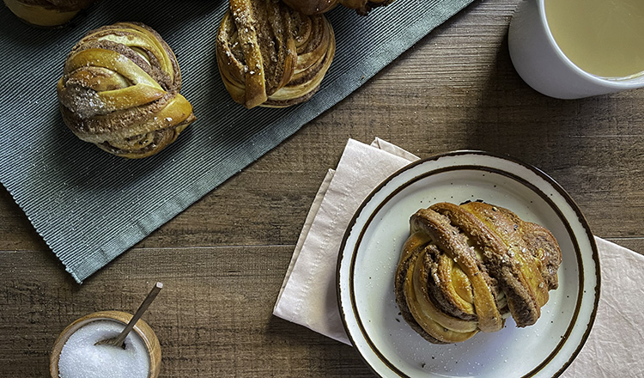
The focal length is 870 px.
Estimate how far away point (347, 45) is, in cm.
58.6
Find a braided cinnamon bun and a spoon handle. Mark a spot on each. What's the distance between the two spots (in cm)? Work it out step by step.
Braided cinnamon bun: pixel (474, 271), depth: about 51.0 cm
Spoon handle: pixel (138, 314), depth: about 53.0 cm
Gap in the image plane: about 20.4 cm
Depth gap = 53.0 - 51.0 = 2.0 cm
Distance = sqrt(gap in the image plane^2 + depth gap^2) = sqrt(20.4^2 + 2.0^2) = 20.5 cm
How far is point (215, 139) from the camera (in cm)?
58.3
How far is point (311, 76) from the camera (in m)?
0.55
